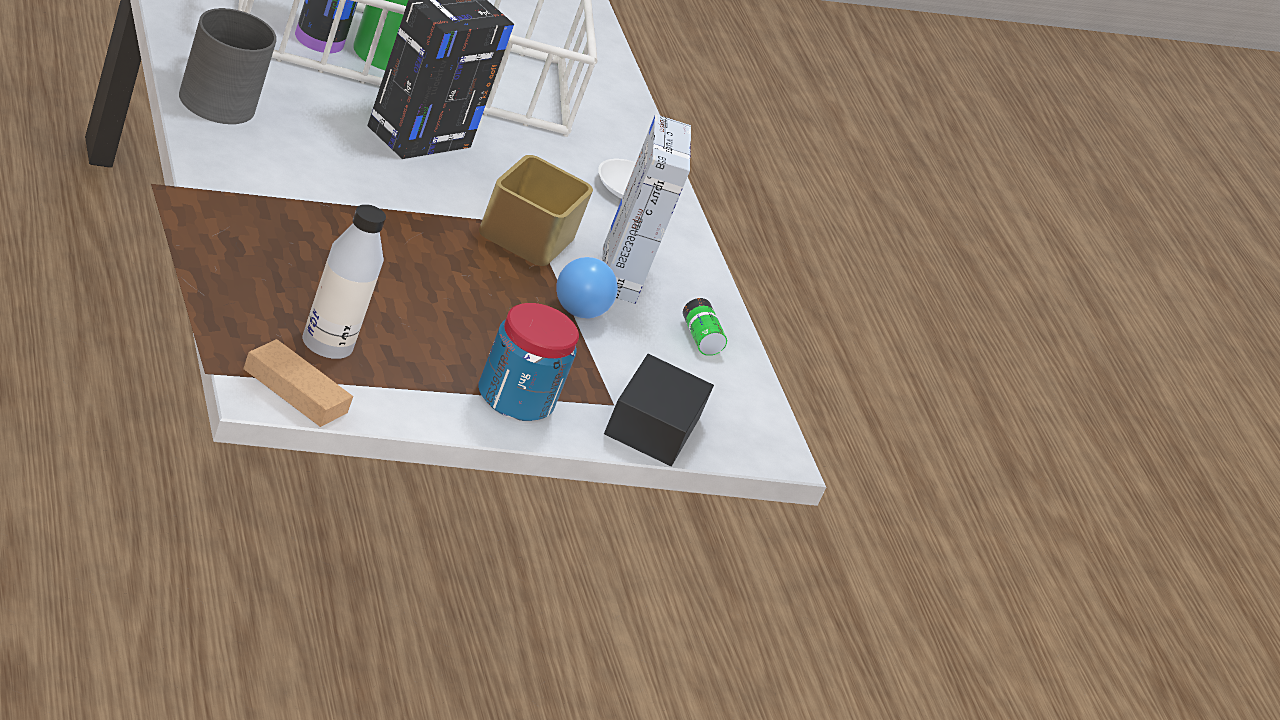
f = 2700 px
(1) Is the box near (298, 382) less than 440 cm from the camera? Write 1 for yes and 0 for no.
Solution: 1
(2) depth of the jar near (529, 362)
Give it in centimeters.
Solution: 266 cm
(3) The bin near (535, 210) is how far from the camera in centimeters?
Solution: 292 cm
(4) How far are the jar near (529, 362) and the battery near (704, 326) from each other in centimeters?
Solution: 31 cm
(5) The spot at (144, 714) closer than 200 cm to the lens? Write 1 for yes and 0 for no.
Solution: 0
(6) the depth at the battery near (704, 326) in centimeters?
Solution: 291 cm
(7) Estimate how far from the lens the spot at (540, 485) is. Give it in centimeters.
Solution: 423 cm
